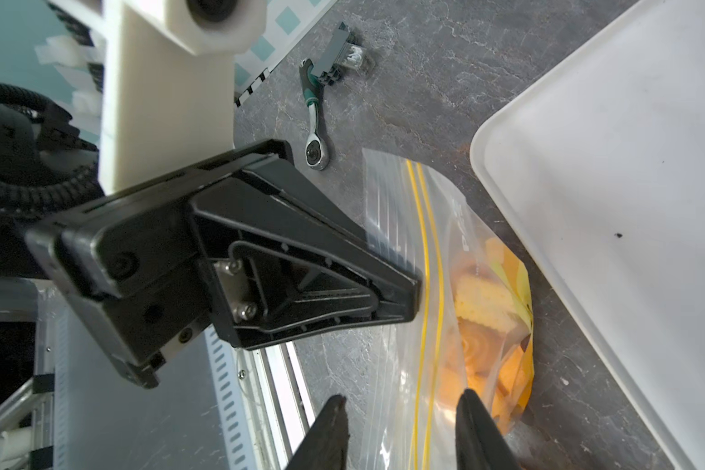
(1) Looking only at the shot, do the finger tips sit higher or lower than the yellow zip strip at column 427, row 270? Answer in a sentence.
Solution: The finger tips are lower in the shot.
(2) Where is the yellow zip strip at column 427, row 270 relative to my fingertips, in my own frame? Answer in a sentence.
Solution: To touch the yellow zip strip at column 427, row 270, the robot must shift its gripper 10 mm right, 31 mm up and 33 mm forward.
